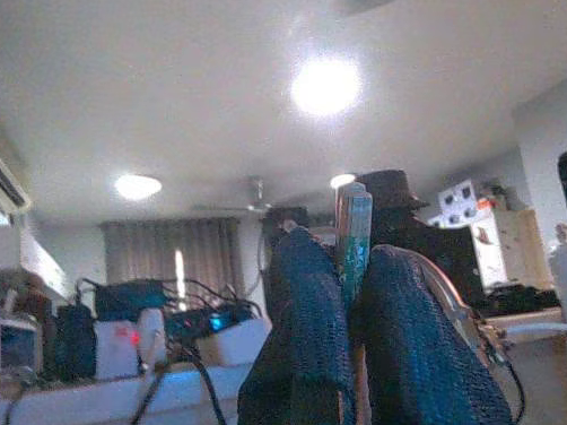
Query: From end to end, how long is the thin stick-like utensil at (x=354, y=230)?
Result: About 0.023 metres.
Query: Tell me the distance from the viewpoint to the thin stick-like utensil at (x=354, y=230).
Result: About 0.088 metres.
